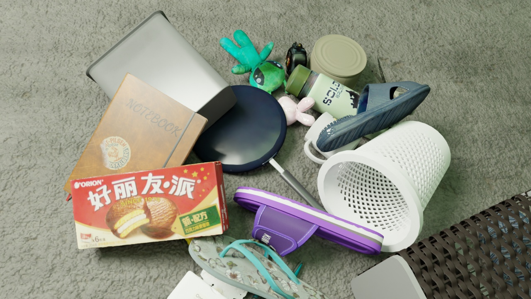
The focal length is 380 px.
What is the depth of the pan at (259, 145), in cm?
74.2
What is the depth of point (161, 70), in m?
0.69
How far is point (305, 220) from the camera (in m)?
0.61
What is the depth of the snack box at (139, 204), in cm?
61.6
